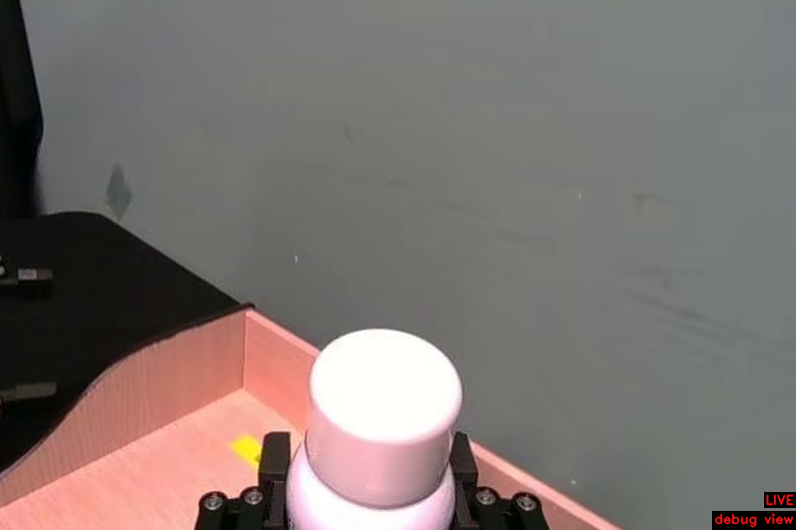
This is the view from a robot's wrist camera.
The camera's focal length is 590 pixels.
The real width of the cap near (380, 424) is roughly 3.1 cm.
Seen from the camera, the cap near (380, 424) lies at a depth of 11.7 cm.
